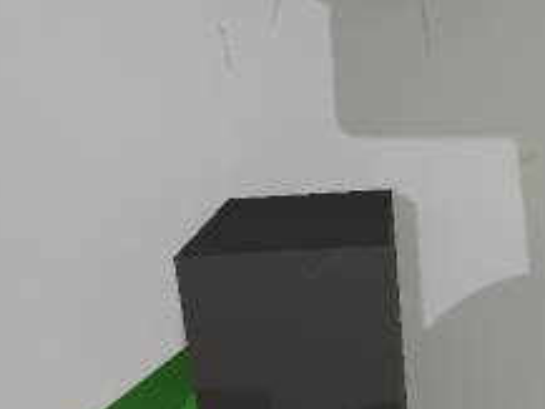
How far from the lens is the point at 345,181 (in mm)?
133

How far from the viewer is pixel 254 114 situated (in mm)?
133

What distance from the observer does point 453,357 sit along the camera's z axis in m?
0.141

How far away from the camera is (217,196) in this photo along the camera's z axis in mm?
140

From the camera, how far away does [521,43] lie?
4.62 inches

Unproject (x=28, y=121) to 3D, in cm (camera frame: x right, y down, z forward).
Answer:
(-5.1, -1.8, 14.3)

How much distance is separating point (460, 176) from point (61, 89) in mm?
86

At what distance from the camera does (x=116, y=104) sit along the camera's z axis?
13.8 cm

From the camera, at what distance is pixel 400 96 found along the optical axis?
0.412ft

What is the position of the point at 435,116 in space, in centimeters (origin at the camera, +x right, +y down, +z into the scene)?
(3.4, -1.8, 12.5)

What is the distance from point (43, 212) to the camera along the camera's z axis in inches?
5.87
